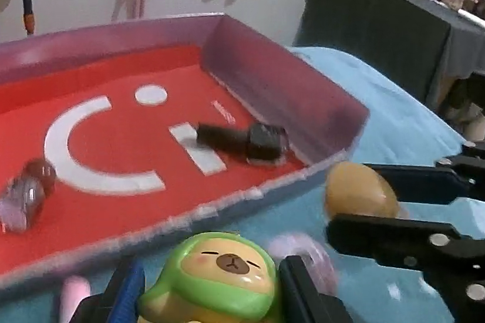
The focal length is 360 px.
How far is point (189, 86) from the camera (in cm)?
37.8
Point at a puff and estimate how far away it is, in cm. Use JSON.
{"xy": [356, 192], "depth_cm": 14.9}
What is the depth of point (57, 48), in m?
0.316
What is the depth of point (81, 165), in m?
0.275
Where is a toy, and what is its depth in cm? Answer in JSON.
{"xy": [212, 295], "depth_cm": 9.7}
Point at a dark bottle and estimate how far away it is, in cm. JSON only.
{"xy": [245, 142], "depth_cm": 29.8}
